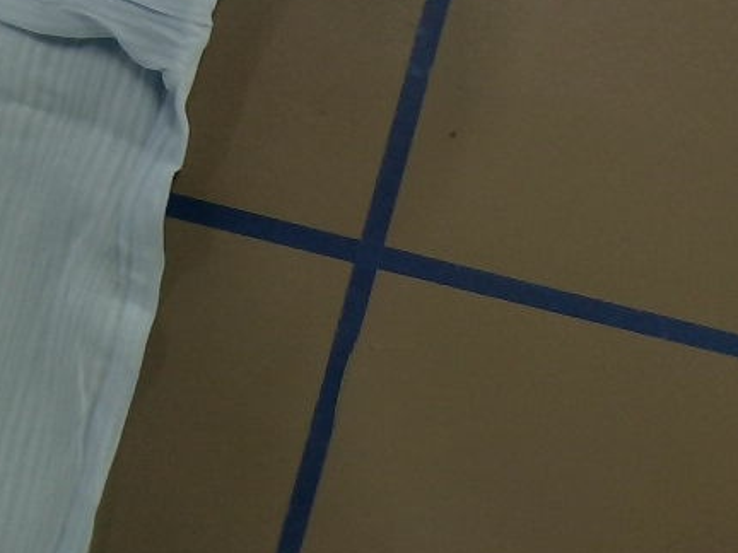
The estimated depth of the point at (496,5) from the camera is 32.2 centimeters.
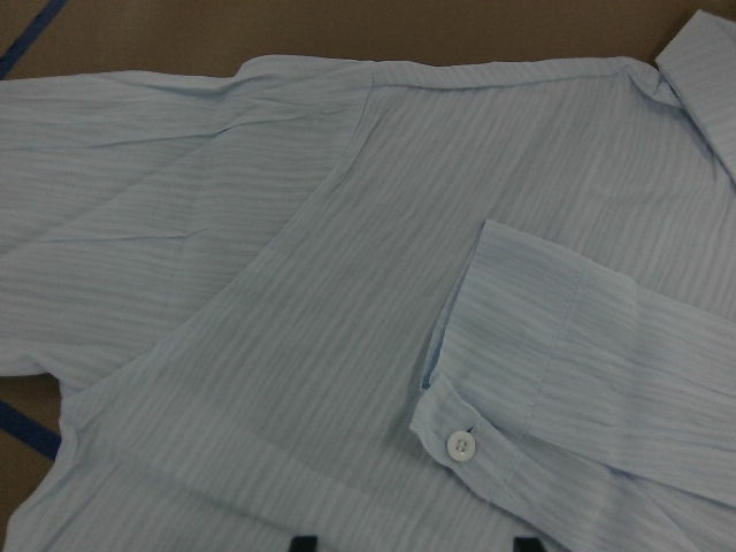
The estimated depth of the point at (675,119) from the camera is 27.8 centimeters.
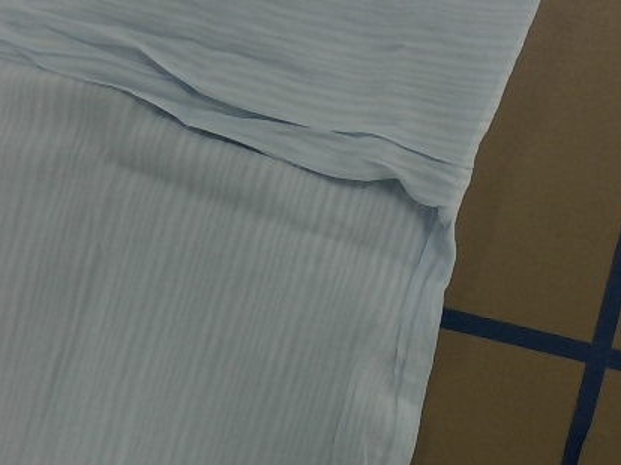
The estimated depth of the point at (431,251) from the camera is 32.3 centimeters.
